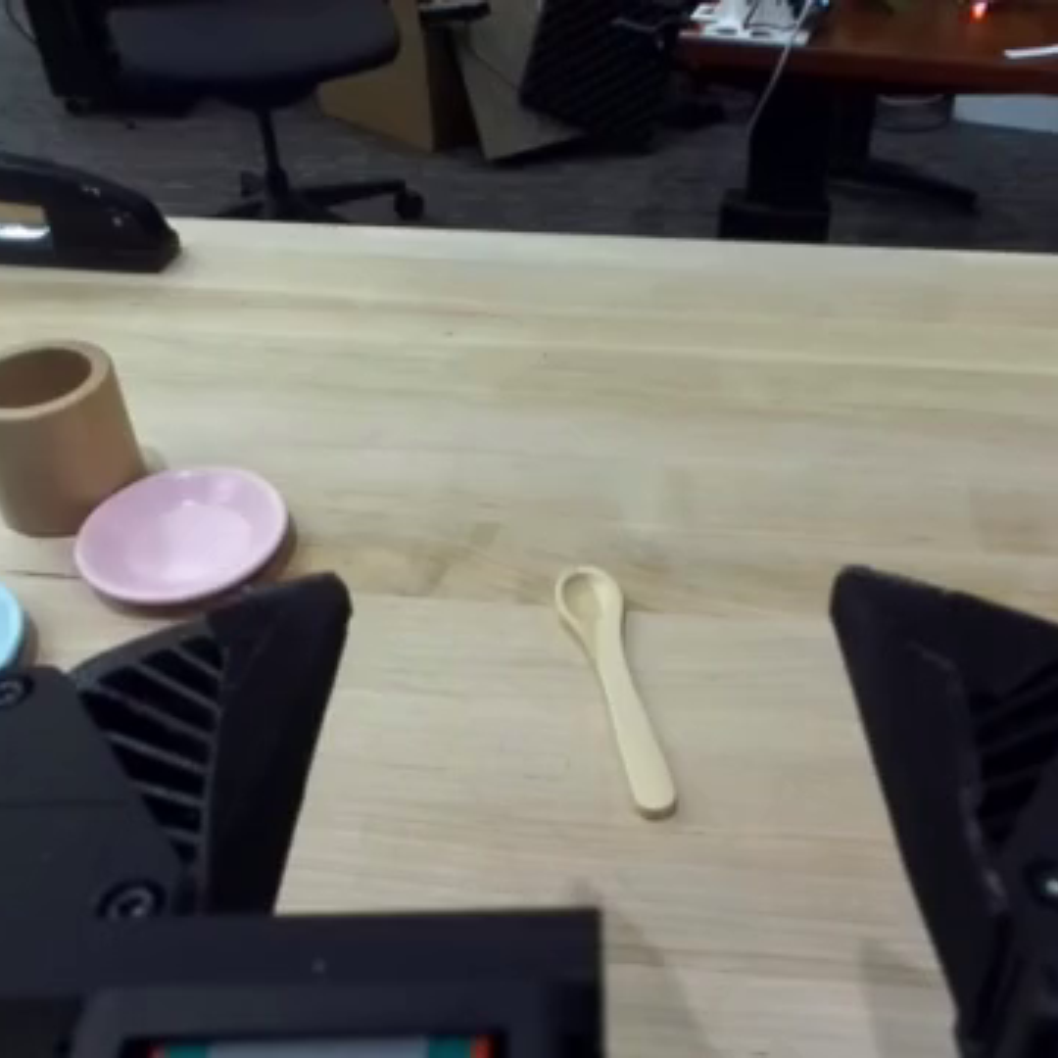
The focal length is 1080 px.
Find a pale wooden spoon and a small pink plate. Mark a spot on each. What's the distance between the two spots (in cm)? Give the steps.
Pale wooden spoon: pixel (592, 603), depth ≈ 40.2 cm
Small pink plate: pixel (180, 533), depth ≈ 42.4 cm
Offset across the image ≈ 16.4 cm
Depth offset = 42.4 − 40.2 = 2.2 cm
Distance = √(offset across the image² + depth offset²) = √(16.4² + 2.2²) = 16.5 cm
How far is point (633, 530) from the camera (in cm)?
43.7
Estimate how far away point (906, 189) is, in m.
2.675
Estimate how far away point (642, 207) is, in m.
2.698
